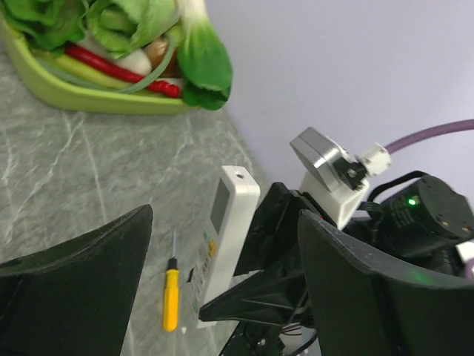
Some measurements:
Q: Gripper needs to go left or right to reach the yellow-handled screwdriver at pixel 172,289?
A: Confirmed: left.
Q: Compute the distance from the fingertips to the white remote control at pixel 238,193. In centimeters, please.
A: About 3.9 cm.
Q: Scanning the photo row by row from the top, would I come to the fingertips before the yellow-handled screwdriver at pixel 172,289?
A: Yes.
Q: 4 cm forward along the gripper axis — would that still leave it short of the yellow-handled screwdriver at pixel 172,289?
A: Yes.
